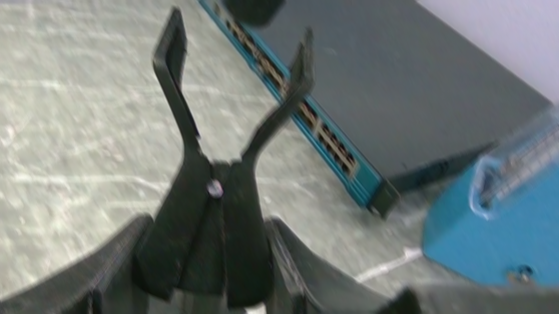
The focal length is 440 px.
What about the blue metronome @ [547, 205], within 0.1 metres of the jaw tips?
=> No
